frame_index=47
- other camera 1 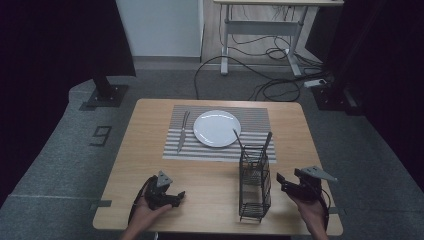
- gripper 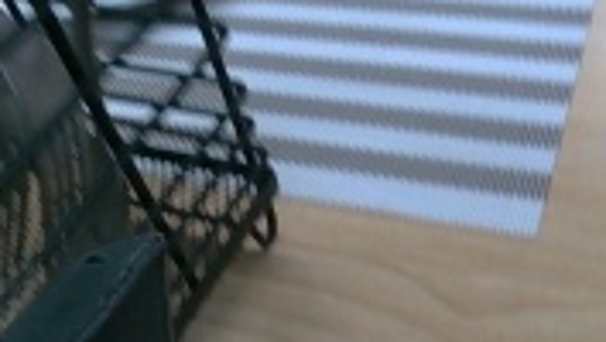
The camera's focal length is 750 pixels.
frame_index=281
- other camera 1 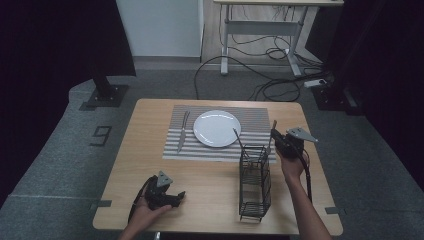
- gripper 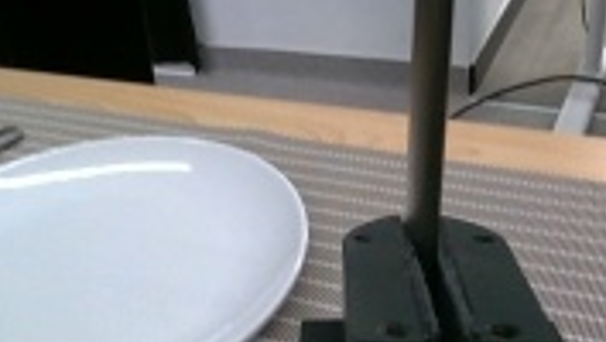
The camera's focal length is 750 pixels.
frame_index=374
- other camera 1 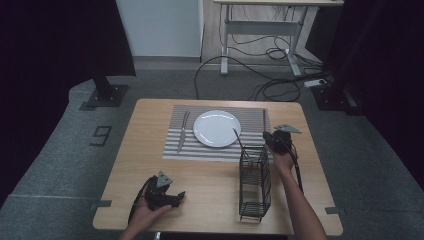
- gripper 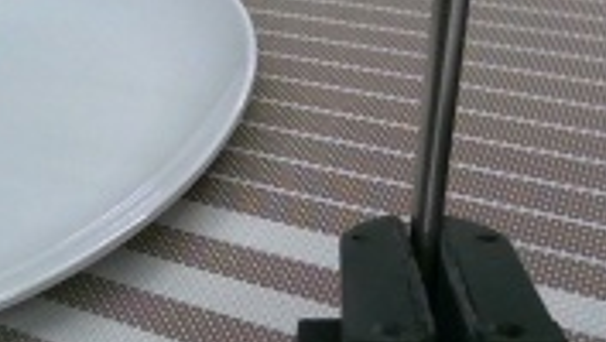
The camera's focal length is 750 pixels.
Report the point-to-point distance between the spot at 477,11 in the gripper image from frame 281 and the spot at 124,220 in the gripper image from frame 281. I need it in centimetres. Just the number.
161.4

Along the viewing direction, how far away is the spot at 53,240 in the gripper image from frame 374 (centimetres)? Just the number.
21.4

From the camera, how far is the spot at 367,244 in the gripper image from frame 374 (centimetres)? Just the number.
10.1

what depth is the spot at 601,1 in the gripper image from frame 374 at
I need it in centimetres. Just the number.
27.6

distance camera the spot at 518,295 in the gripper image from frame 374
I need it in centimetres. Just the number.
8.4

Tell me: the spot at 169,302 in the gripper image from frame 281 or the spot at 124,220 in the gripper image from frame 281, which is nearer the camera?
spot at 169,302 in the gripper image from frame 281

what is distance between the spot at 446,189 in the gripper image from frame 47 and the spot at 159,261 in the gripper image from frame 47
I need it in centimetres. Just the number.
15.1

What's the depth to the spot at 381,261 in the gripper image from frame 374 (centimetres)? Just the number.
9.5

